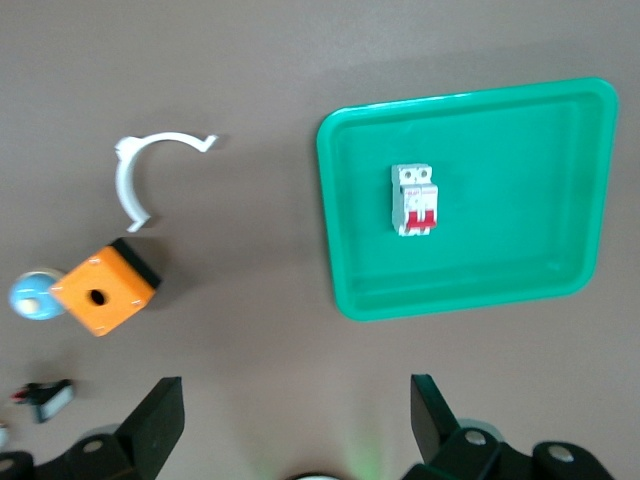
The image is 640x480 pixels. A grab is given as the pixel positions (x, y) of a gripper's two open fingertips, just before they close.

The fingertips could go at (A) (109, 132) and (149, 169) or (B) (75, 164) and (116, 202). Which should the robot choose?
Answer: A

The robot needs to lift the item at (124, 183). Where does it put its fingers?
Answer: [[115, 134], [147, 161]]

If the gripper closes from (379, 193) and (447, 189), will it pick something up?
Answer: Yes

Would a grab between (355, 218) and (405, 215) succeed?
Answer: No

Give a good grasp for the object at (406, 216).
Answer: [[388, 203], [439, 199]]

